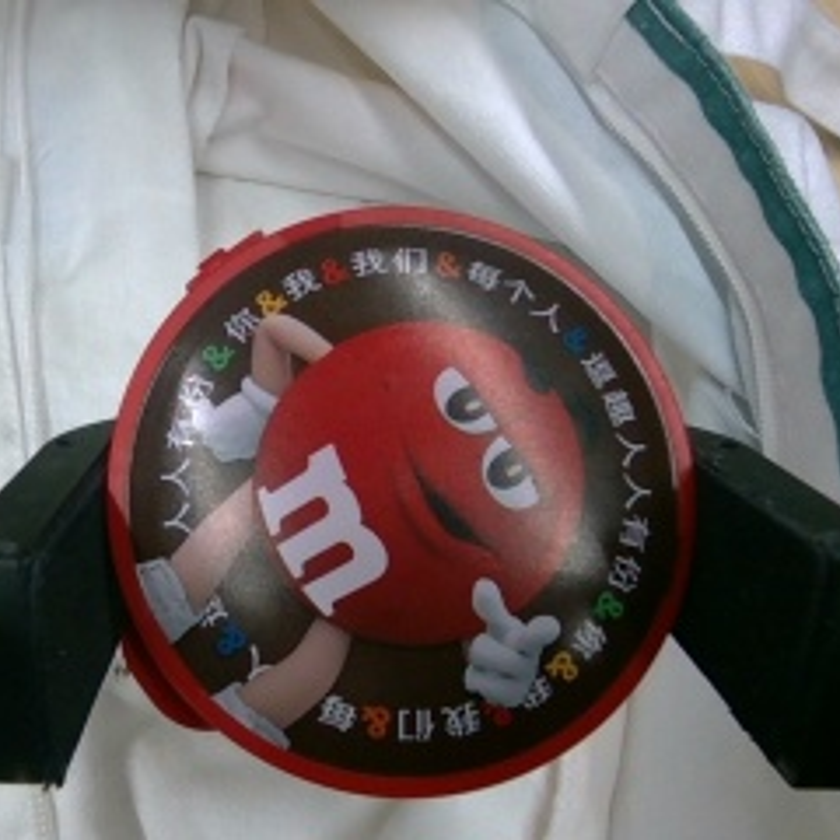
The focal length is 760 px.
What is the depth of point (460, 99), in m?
0.202
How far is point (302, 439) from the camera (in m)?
0.078
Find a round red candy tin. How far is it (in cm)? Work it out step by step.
Pixel: (397, 481)
Edges: (400, 208), (400, 792)
Size in pixels = 792 - 208 = 584 px
Physical size: about 6.0 cm
Depth = focal length * physical size / size in pixels = 760 * 6.0 / 584 = 7.8 cm
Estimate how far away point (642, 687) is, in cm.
18.5
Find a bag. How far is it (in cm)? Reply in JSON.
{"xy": [124, 131], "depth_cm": 22.1}
